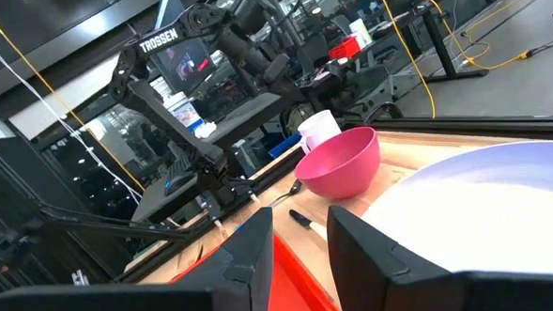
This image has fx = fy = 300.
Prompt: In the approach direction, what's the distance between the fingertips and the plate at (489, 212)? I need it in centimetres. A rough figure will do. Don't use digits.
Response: Nineteen centimetres

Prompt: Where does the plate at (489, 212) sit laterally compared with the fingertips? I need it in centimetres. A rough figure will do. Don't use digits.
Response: Right: twenty-three centimetres

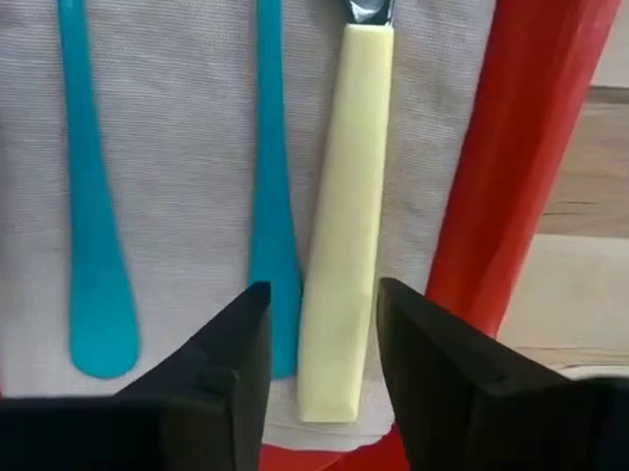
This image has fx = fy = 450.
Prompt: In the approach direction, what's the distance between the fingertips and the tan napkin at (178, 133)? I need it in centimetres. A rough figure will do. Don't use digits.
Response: One centimetre

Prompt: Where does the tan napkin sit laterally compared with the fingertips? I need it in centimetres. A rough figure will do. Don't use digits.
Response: Left: three centimetres

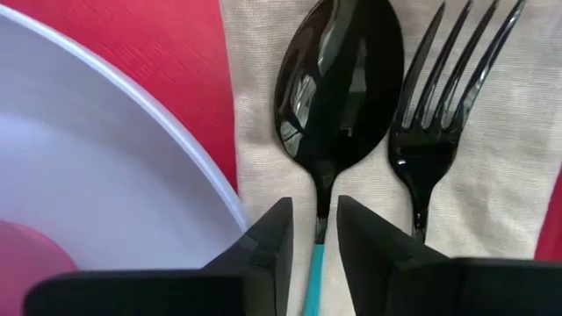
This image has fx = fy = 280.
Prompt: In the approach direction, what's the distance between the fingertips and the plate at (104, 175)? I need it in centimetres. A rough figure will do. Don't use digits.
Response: Two centimetres

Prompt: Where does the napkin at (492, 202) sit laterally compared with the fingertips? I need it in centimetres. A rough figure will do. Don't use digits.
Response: Right: seven centimetres

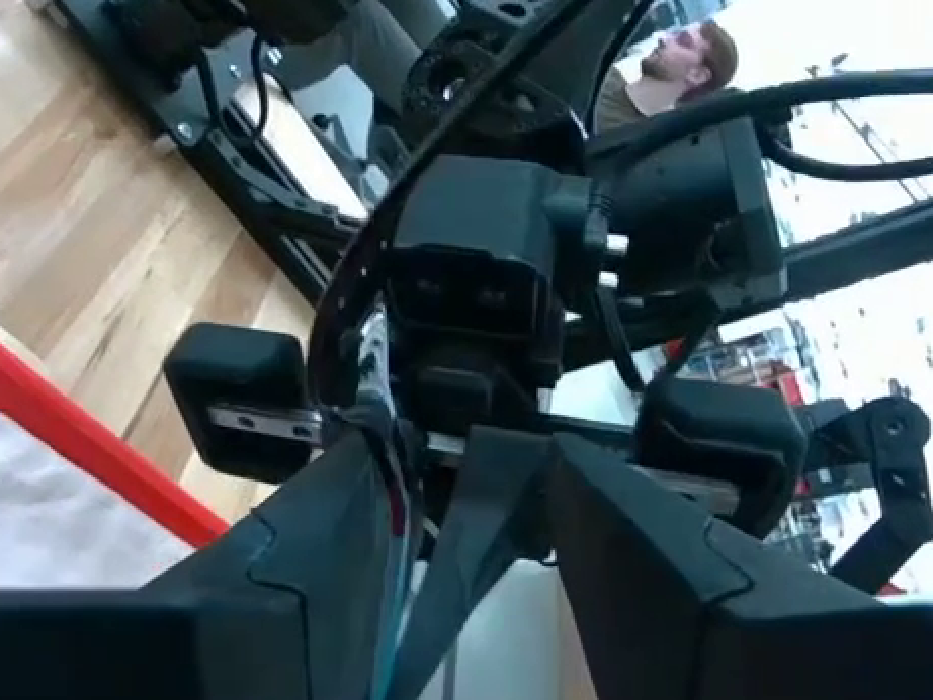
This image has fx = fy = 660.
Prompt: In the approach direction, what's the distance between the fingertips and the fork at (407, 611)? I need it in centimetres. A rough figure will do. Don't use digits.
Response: Four centimetres

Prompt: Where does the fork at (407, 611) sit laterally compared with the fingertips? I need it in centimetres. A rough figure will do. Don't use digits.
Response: Left: one centimetre

